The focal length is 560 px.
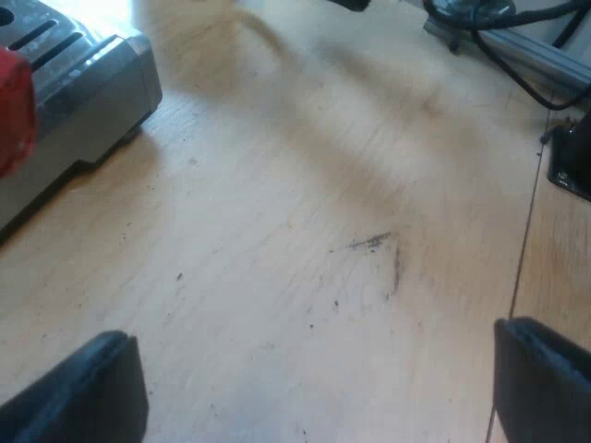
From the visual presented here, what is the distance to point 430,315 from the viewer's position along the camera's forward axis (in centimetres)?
31.7

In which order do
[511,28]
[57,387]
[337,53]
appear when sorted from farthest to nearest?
[511,28] > [337,53] > [57,387]

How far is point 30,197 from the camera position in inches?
10.47

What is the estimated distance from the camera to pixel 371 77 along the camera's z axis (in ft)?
1.485

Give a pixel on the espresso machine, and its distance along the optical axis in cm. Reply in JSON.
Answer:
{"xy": [91, 83], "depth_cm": 28.0}

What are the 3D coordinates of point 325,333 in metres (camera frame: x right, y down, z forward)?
(0.012, 0.051, 0.291)

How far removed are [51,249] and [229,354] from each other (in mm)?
103

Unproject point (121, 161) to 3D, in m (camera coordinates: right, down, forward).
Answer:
(-0.106, -0.043, 0.327)

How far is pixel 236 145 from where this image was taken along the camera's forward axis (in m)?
0.362

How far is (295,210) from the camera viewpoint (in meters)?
0.340

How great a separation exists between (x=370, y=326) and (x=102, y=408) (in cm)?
21.5

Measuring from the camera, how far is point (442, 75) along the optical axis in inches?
19.05

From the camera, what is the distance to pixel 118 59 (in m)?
0.296

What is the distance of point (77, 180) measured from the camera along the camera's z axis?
1.019 feet

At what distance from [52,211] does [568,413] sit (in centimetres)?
27.0

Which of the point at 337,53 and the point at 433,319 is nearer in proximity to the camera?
the point at 433,319

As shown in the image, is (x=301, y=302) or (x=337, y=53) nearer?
(x=301, y=302)

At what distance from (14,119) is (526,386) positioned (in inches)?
3.82
